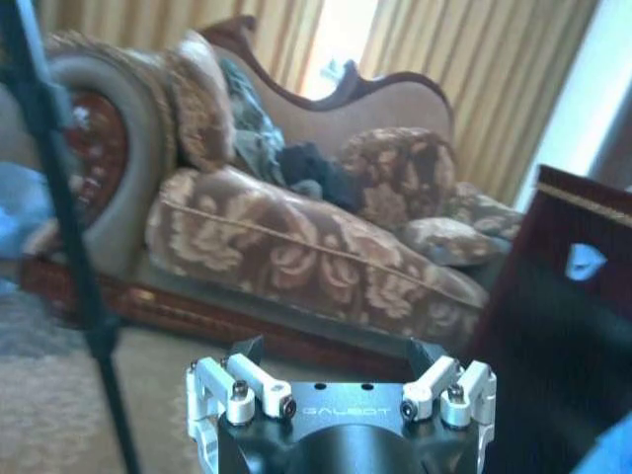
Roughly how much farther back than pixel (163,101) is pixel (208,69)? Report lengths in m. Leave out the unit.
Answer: 0.166
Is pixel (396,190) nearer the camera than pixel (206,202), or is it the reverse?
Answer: pixel (206,202)
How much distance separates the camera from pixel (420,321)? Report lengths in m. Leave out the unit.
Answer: 1.144
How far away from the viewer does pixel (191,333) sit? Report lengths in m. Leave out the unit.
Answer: 1.030
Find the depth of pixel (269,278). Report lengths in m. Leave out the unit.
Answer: 0.961
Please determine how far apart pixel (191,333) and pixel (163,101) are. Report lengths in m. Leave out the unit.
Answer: 0.533
